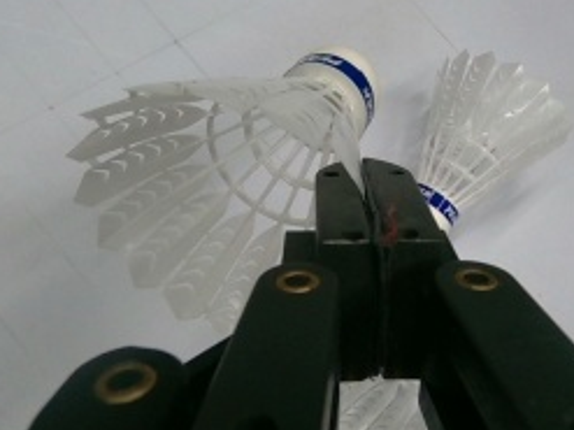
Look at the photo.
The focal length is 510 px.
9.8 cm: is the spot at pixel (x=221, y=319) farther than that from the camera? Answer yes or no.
Yes
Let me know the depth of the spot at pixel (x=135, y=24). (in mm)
229 mm
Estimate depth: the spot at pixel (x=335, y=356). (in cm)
7.0 cm
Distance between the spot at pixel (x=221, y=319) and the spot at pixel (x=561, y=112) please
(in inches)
6.1 in
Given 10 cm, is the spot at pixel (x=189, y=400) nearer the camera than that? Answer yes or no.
Yes
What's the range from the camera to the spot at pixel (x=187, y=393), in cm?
6.4 cm
